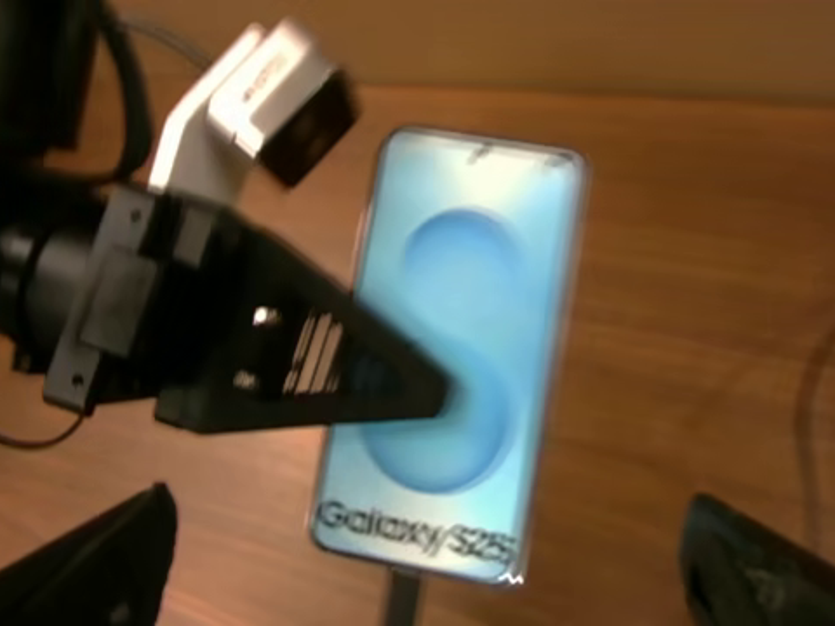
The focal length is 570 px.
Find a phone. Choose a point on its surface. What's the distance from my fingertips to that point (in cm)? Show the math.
Where the fingertips would meet: pixel (426, 518), depth ≈ 9.5 cm
Phone: pixel (468, 261), depth ≈ 18.2 cm
Ahead = object depth - fingertip depth = 18.2 - 9.5 = 8.7 cm
Right of the fingertips ≈ 1.3 cm
Down from the fingertips ≈ -5.1 cm
Total distance = sqrt(ahead^2 + right^2 + down^2) = sqrt(8.7^2 + 1.3^2 + (-5.1)^2) = 10.2 cm
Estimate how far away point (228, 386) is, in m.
0.17
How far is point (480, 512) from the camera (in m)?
0.18
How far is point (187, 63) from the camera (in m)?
0.67
